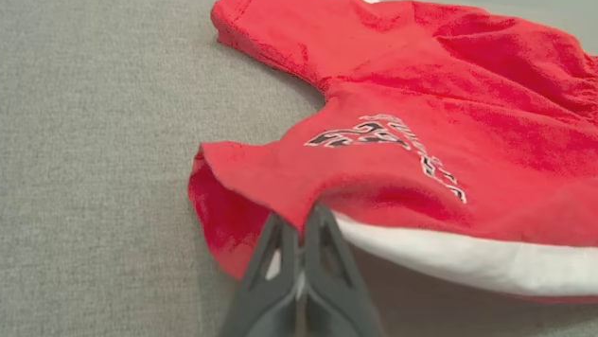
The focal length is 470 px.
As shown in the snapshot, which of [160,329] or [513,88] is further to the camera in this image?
[513,88]

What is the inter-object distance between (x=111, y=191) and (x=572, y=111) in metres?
0.299

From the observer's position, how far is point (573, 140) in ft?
0.924

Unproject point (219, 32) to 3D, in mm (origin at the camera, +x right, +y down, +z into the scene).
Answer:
(-58, -99, 340)

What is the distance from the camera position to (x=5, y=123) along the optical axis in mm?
240

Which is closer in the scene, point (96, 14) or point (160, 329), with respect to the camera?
point (160, 329)

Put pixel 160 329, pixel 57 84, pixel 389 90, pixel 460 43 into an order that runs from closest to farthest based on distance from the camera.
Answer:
pixel 160 329, pixel 57 84, pixel 389 90, pixel 460 43

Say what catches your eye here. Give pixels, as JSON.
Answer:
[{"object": "garment", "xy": [479, 160]}]

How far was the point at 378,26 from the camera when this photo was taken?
36.2cm

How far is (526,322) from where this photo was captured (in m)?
0.229

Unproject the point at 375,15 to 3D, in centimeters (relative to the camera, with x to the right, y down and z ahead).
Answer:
(5.8, -11.7, 36.4)

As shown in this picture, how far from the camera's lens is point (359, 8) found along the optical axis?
364mm

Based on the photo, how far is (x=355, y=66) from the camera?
12.52 inches

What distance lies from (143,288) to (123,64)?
157 mm

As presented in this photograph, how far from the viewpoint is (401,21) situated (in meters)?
0.367

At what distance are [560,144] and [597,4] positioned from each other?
80.7 cm

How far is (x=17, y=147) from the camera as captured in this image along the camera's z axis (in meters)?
0.231

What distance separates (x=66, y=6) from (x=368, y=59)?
22.0 centimetres
